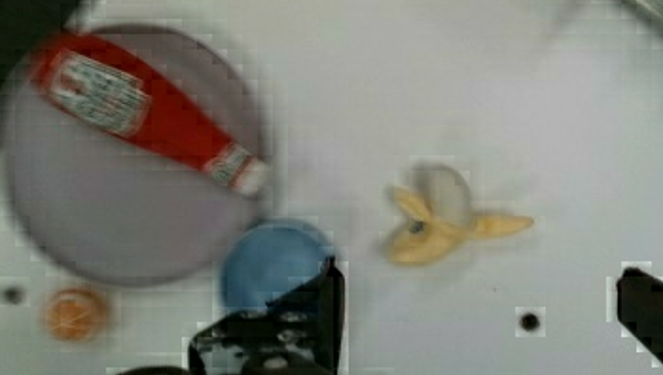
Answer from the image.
**Question:** Guess how far the point @ (442,218) is from the lens. Report lengths in cm. Roughly is fine.
**Answer:** About 56 cm.

**Question:** how about the point at (616,372), is it farther than 74 cm from the camera
Yes or no?
**Answer:** No.

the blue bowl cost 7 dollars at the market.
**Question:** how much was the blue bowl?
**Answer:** the blue bowl cost 7 dollars.

**Question:** what depth is the point at (294,97) at
Report lengths in cm. Roughly is fine.
**Answer:** That's 59 cm.

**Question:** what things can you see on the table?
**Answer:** plate, bottle, blue round thing, orange fruit, yellow floppy thing

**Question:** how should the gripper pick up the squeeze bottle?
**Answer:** gently, around its body

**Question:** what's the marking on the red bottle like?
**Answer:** a pale label with printing

**Question:** What's the camera's distance to the point at (379,199) (cm)? Roughly is fine.
**Answer:** 57 cm, roughly.

